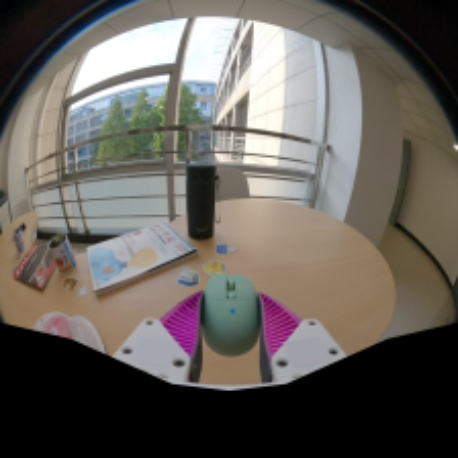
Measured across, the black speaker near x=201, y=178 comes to 7 cm.
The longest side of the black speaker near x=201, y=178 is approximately 21 cm.
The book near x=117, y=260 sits 38 cm from the camera.
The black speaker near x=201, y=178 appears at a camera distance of 45 cm.
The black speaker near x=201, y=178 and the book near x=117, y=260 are 31 cm apart.
